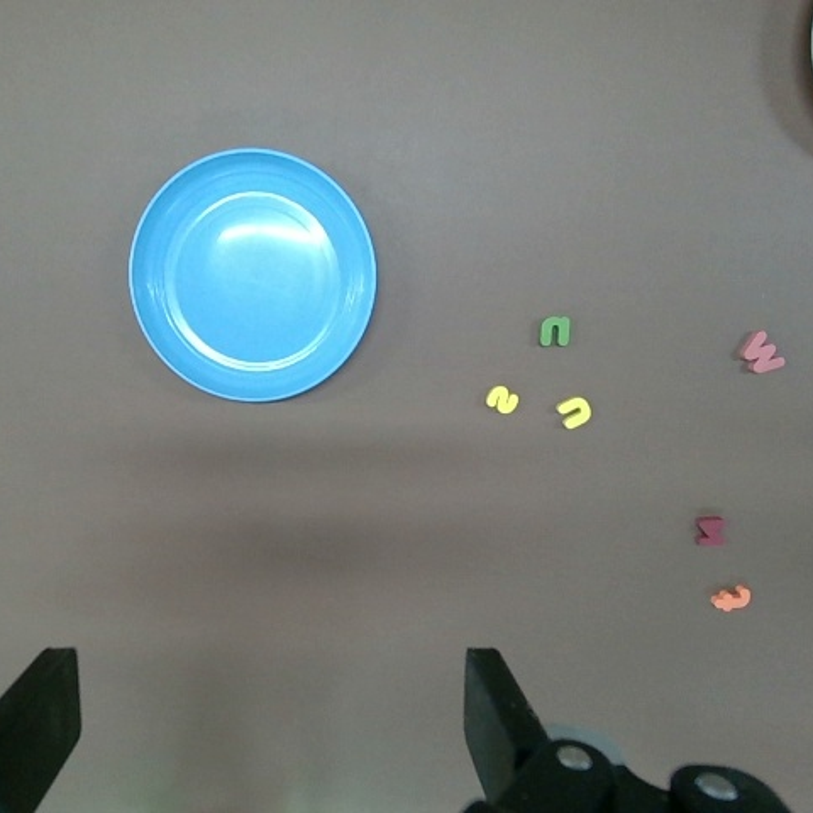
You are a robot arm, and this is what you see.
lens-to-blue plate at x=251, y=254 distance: 54 cm
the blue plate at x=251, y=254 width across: 20 cm
